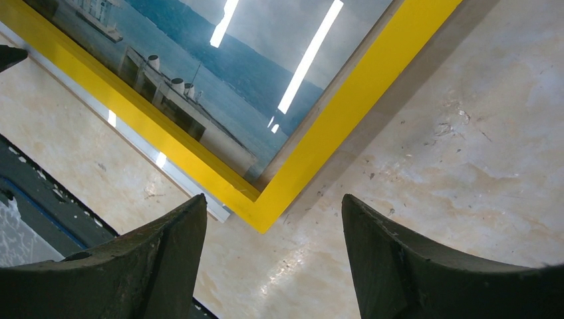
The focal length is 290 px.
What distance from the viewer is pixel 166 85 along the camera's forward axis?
223mm

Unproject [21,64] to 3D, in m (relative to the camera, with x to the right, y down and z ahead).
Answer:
(-0.261, -0.097, 0.284)

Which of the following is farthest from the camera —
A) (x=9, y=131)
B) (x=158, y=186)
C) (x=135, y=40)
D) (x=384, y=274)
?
(x=9, y=131)

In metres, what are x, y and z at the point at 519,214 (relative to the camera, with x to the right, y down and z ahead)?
(0.141, 0.032, 0.169)

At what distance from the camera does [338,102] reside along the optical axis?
16.6cm

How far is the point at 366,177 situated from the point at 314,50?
0.090 m

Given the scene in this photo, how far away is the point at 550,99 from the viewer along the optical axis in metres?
0.143

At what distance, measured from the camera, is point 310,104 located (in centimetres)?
18.8

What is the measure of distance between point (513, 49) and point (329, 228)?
15.7cm

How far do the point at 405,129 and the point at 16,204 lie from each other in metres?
0.501

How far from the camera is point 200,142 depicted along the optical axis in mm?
230

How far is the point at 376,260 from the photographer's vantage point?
9.7cm

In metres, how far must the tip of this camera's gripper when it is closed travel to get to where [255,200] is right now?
0.066

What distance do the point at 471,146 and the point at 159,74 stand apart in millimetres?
221

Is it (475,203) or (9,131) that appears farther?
(9,131)

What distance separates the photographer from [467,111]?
0.159m

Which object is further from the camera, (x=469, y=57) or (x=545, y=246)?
(x=545, y=246)

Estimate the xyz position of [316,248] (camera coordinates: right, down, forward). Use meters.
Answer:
(0.028, 0.072, 0.237)

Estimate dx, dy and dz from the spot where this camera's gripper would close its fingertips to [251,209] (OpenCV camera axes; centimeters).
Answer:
(-1.9, 1.5, 6.5)

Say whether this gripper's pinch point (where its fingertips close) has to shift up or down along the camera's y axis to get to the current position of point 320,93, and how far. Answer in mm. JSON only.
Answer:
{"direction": "up", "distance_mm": 64}

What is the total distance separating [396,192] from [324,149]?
2.34 inches

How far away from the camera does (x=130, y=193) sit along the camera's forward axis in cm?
30.1

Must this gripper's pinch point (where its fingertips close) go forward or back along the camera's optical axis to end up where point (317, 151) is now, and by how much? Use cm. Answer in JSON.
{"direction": "forward", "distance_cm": 3.2}

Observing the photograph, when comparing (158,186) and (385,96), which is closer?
(385,96)

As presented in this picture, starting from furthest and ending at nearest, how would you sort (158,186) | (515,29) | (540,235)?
(158,186) → (540,235) → (515,29)

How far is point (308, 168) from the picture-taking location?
18.7 centimetres
